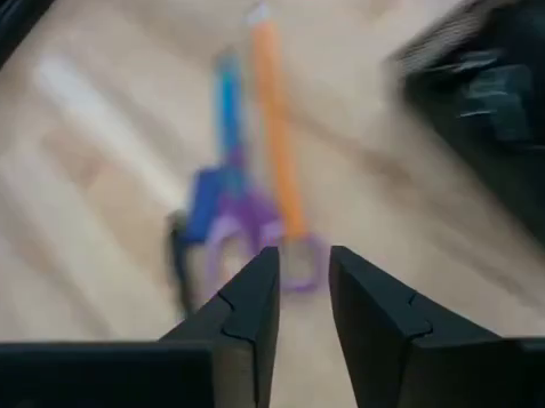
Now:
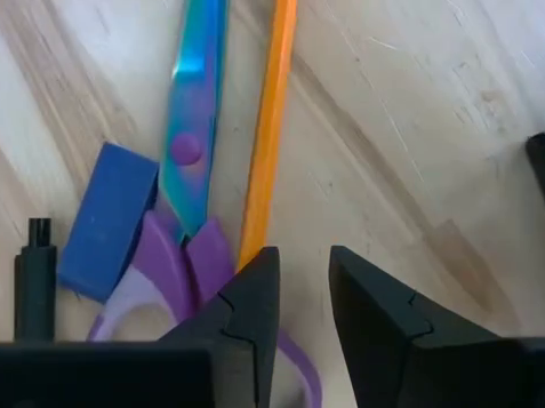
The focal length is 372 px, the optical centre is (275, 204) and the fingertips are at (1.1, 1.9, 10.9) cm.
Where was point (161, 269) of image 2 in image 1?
[232, 208]
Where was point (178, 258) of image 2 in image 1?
[241, 194]
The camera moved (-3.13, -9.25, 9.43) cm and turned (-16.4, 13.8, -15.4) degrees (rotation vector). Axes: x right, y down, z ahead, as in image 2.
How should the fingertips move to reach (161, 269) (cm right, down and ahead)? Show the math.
Same point in image 1: (232, 208)
Lens distortion: small
Without the rotation = (232, 208) rotated by (16.4, -13.8, 15.4) degrees = (149, 70)
Shift in y = 70 - 269 = -199 px
Pixels from centre = 70 - 204 = -134 px
Depth = (focal length * move down - pixels from centre * move ahead) / shift = (372 * (-9.25) - (-134) * 9.43) / (-199) = (-3441 - (-1263.62)) / (-199) = -2177.38 / (-199) = 10.9 cm
Right of the camera = (x - centre x) * depth / focal length = (161 - 275) * 10.9 / 372 = -3.3 cm
Down from the camera = (y - centre y) * depth / focal length = (269 - 204) * 10.9 / 372 = 1.9 cm
From the fingertips = (right, down, depth) - fingertips = (-3.3, 1.9, 10.9) - (1.1, 1.9, 10.9) = (-4.4, 0.0, 0.0) cm
Would the fingertips close on that exact spot? maybe
